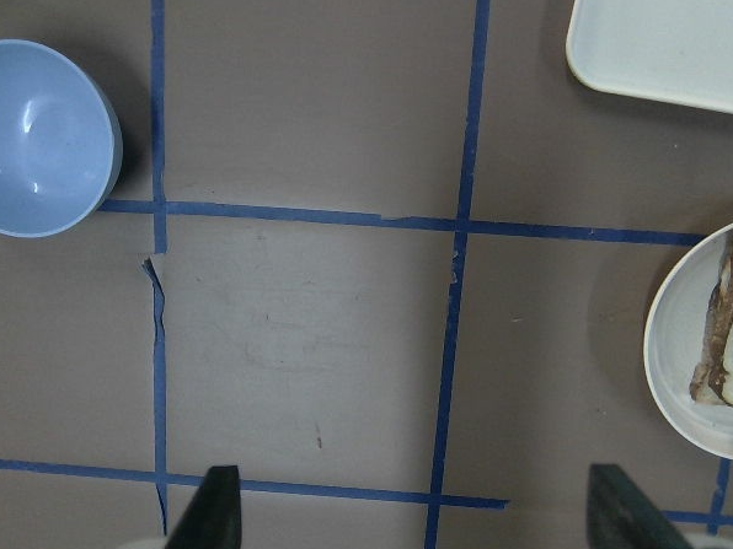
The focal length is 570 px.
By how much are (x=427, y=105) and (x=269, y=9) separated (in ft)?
0.45

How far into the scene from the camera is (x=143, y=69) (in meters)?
0.43

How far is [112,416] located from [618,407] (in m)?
0.43

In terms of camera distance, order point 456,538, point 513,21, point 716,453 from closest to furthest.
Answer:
1. point 513,21
2. point 716,453
3. point 456,538

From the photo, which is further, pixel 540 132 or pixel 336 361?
pixel 336 361

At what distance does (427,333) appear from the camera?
467mm

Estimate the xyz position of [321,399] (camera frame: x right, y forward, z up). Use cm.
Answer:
(-3.8, 48.2, -10.6)

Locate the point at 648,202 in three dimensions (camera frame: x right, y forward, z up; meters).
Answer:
(0.219, 0.440, 0.056)

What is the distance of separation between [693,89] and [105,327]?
19.64 inches

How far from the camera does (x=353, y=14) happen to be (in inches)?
16.57

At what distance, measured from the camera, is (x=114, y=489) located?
0.51 metres

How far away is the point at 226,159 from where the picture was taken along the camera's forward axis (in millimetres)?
445

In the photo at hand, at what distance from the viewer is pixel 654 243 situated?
44.6 cm

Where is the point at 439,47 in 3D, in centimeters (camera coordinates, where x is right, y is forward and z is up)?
(5.5, 42.3, 17.0)

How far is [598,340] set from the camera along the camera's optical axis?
0.46 metres

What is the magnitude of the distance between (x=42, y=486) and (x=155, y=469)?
0.351 ft

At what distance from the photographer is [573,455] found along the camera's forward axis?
1.585 feet

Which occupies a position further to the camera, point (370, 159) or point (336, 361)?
point (336, 361)

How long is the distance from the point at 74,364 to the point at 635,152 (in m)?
0.49

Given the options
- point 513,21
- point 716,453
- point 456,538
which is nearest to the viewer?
point 513,21

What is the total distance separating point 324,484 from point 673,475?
0.981 ft

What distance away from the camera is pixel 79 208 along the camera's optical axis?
1.414 feet
